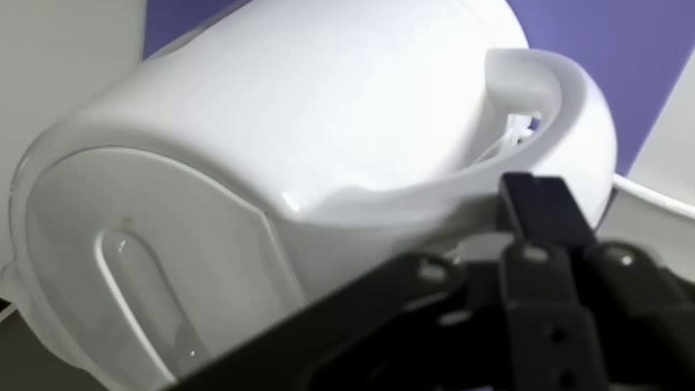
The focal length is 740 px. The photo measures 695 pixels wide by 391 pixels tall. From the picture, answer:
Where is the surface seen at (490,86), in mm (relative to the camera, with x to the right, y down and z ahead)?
(52, -40, 265)

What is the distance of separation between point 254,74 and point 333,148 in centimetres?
3.3

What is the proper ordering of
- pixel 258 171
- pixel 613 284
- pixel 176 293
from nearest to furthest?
pixel 613 284, pixel 258 171, pixel 176 293

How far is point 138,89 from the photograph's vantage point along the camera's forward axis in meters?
0.21

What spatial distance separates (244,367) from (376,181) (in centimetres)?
10.7

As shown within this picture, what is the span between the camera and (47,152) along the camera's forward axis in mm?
211

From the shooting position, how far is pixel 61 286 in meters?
0.23

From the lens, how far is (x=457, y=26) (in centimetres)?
27.4

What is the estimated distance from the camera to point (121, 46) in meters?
0.42

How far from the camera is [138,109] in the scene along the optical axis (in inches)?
7.75

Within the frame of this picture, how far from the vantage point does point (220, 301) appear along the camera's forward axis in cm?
20.2

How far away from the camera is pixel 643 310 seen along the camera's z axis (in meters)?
0.11

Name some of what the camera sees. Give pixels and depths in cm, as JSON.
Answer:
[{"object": "electric kettle", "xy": [349, 78], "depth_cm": 22.1}]

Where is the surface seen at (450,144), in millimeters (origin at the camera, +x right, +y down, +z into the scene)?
(34, -17, 241)

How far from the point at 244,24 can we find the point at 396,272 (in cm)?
14.1

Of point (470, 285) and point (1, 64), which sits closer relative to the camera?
point (470, 285)

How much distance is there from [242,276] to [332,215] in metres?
0.03

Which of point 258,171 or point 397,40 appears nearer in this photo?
point 258,171
